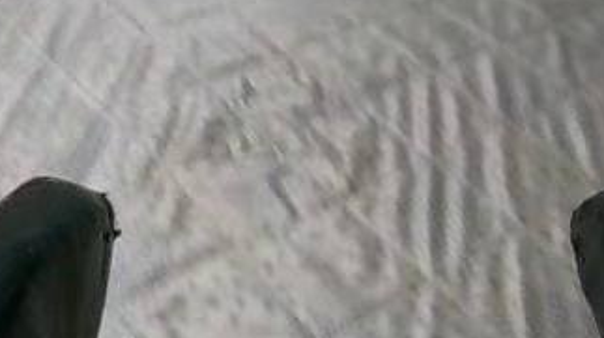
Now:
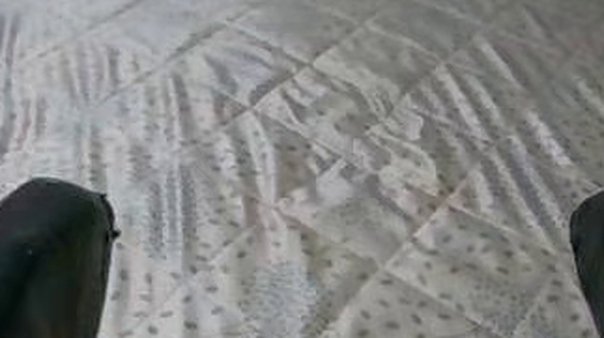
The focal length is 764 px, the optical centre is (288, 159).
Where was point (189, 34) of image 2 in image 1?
[185, 10]
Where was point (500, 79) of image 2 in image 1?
[480, 99]
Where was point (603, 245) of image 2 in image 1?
on the gripper
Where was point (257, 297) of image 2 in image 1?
hidden
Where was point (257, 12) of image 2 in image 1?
out of view
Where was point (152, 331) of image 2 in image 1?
out of view
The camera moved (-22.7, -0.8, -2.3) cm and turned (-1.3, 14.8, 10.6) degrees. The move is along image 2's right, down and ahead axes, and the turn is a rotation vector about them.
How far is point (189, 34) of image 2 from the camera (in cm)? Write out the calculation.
In image 1: (185, 10)
Lens distortion: small
Corrected for the turn = (185, 10) rotated by (1.3, -14.8, -10.6) degrees = (-59, 22)
Parallax in x = -59 - 189 = -248 px
Pixels from centre = -59 - 288 = -347 px
Depth = (focal length * move right - pixels from centre * move ahead) / parallax = (764 * (-22.7) - (-347) * (-2.3)) / (-248) = (-17342.8 - 798.1) / (-248) = -18140.9 / (-248) = 73.1 cm
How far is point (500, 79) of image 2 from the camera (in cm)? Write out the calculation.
In image 1: (480, 99)
Lens distortion: small
Corrected for the turn = (480, 99) rotated by (1.3, -14.8, -10.6) degrees = (265, 68)
Parallax in x = 265 - 500 = -235 px
Pixels from centre = 265 - 288 = -23 px
Depth = (focal length * move right - pixels from centre * move ahead) / parallax = (764 * (-22.7) - (-23) * (-2.3)) / (-235) = (-17342.8 - 52.9) / (-235) = -17395.7 / (-235) = 74.0 cm
